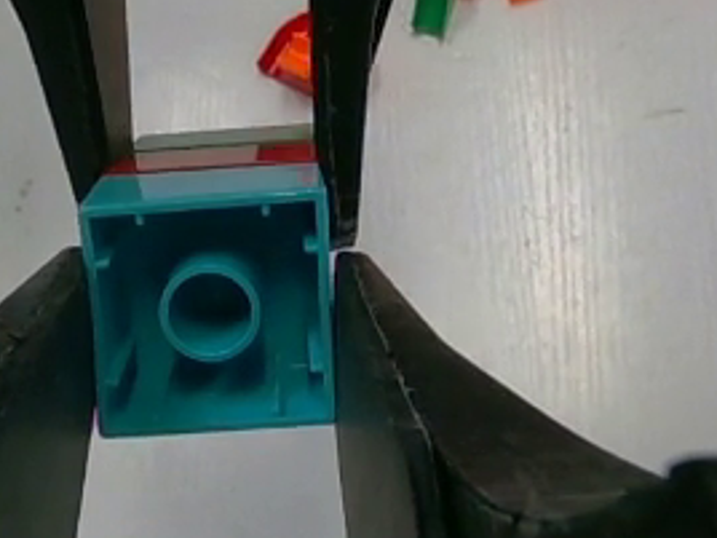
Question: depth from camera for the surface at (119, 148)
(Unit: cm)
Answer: 16.0 centimeters.

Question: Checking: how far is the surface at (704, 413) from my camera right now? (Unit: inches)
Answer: 17.3 inches.

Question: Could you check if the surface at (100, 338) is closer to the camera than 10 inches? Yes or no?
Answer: Yes.

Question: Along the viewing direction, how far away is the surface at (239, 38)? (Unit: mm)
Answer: 501 millimeters.

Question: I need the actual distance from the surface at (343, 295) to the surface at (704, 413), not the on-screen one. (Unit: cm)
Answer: 34.3 centimeters.

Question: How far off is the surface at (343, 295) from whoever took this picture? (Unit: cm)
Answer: 13.0 centimeters.

